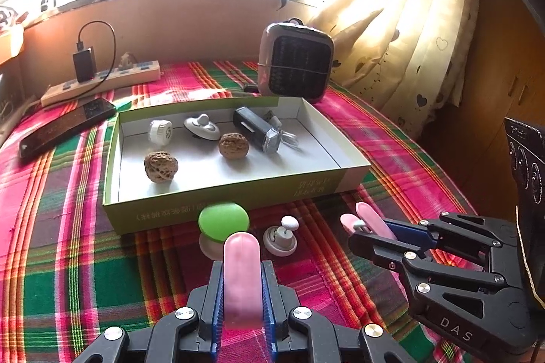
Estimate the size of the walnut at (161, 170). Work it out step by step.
Actual size ≈ 2.7 cm
Endpoints: (159, 151), (163, 182)
Apparent size = √((163 − 159)² + (182 − 151)²) = 31 px
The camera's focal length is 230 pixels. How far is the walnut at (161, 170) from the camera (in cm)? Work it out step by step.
Distance from the camera = focal length × actual size / apparent size = 230 × 2.7 / 31 = 20.0 cm
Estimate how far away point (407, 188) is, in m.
0.253
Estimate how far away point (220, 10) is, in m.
0.415
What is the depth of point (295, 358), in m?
0.065
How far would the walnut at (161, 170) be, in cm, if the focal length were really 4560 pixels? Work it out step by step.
Distance from the camera = focal length × actual size / apparent size = 4560 × 2.7 / 31 = 397.2 cm
